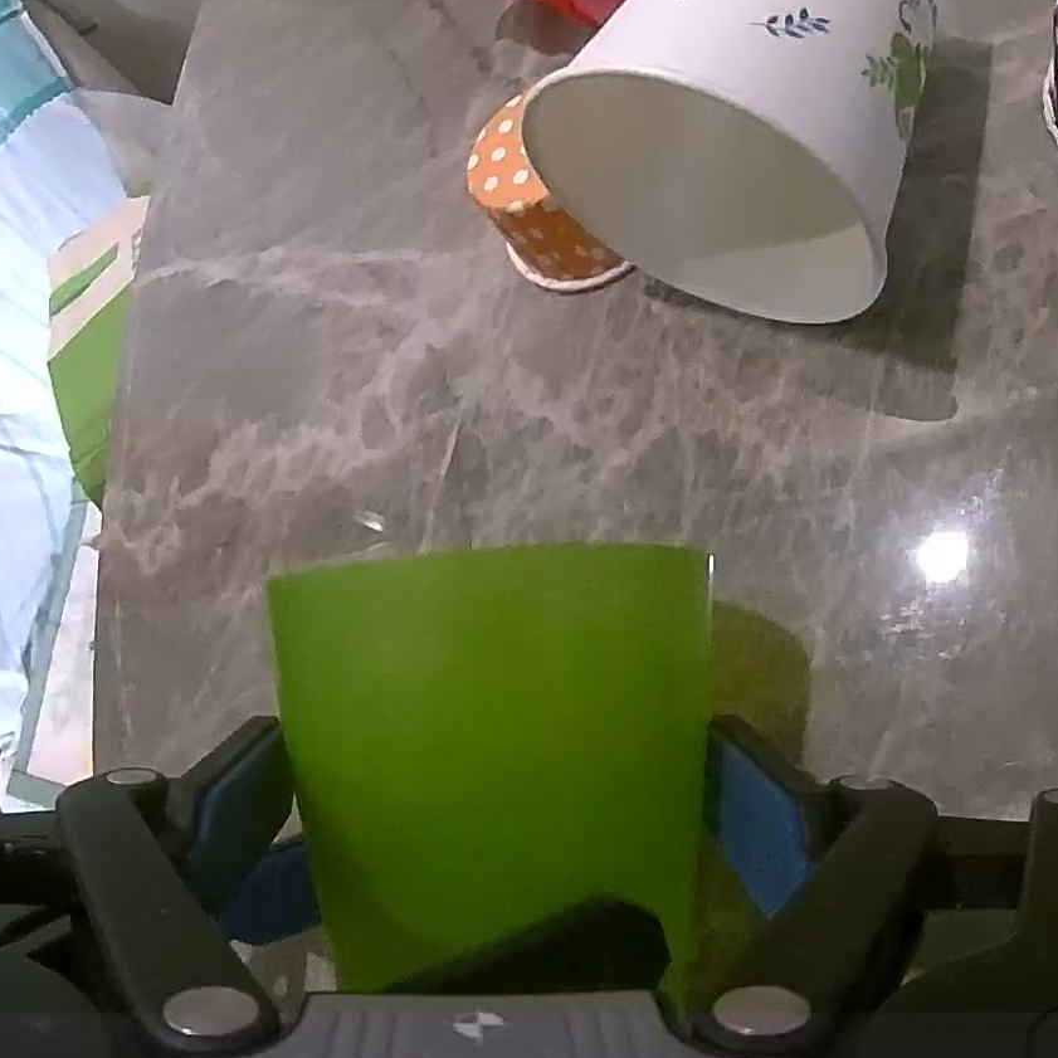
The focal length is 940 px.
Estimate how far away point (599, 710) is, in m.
0.108
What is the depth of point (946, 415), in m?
0.156
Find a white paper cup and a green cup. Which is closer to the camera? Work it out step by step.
White paper cup: at (730, 131), depth ≈ 13.3 cm
Green cup: at (492, 721), depth ≈ 10.6 cm
Depths: 10.6 < 13.3
Closer: green cup
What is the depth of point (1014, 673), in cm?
13.7
